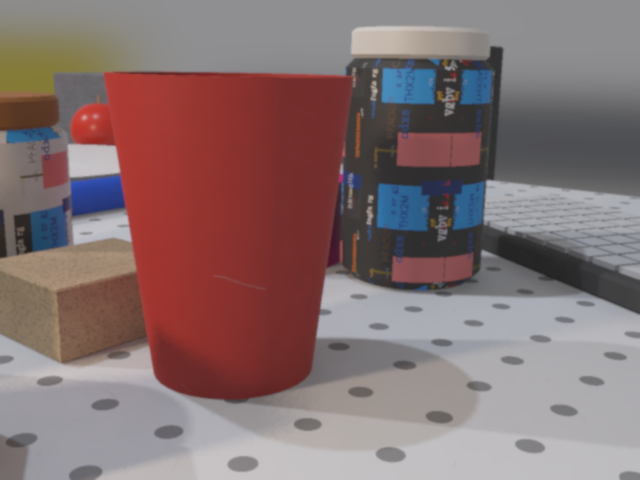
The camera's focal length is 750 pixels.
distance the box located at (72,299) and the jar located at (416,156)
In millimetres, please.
~176 mm
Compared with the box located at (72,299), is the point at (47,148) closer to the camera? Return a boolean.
false
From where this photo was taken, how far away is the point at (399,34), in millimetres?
~361 mm
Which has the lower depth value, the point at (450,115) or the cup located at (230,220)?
the cup located at (230,220)
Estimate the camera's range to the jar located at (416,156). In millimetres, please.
~368 mm
